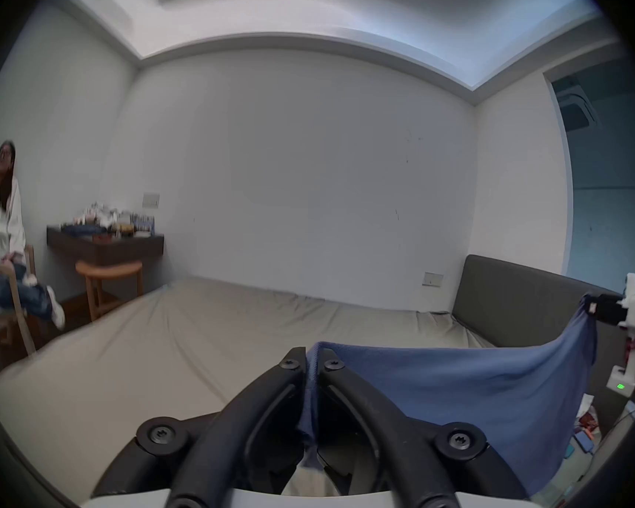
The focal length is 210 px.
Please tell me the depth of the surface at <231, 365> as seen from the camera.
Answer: 58 centimetres, roughly.
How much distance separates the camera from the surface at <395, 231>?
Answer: Close to 136 centimetres.
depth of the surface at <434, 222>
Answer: 136 centimetres, roughly.
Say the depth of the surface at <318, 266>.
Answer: I'd say 137 centimetres.
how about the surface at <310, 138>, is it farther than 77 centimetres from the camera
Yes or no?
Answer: yes
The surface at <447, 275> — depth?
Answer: Approximately 142 centimetres.
